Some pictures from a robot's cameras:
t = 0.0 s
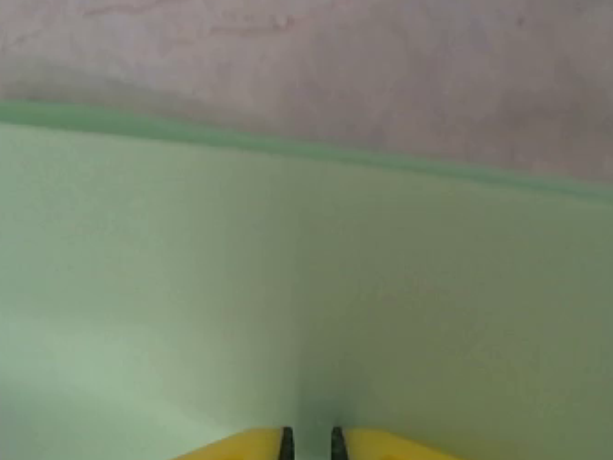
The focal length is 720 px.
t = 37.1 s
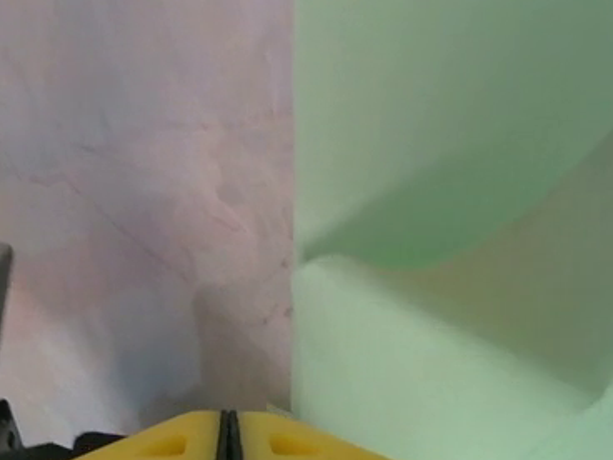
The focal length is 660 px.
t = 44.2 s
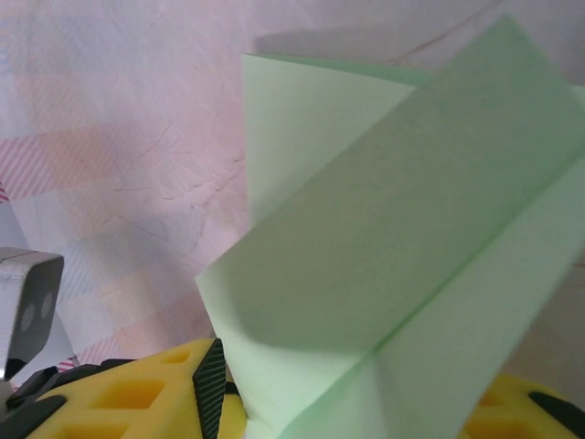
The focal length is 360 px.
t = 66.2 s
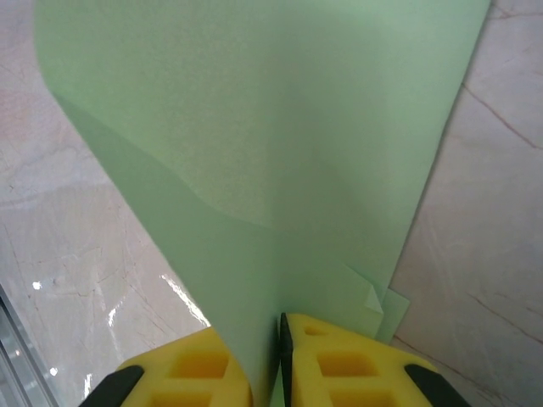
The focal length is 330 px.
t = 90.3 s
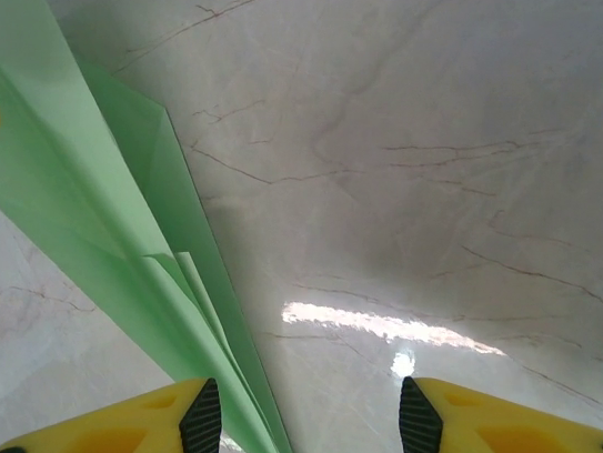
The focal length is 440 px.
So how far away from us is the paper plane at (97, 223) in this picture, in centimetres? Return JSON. {"estimate_cm": 16}
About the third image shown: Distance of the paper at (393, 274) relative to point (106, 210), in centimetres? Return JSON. {"estimate_cm": 20}
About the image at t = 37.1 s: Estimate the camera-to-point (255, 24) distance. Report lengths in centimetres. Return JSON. {"estimate_cm": 12}
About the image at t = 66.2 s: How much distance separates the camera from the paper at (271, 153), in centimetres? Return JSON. {"estimate_cm": 9}
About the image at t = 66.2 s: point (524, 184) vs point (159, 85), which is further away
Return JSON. {"estimate": "point (159, 85)"}
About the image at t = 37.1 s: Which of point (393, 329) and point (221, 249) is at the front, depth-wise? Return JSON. {"estimate": "point (393, 329)"}
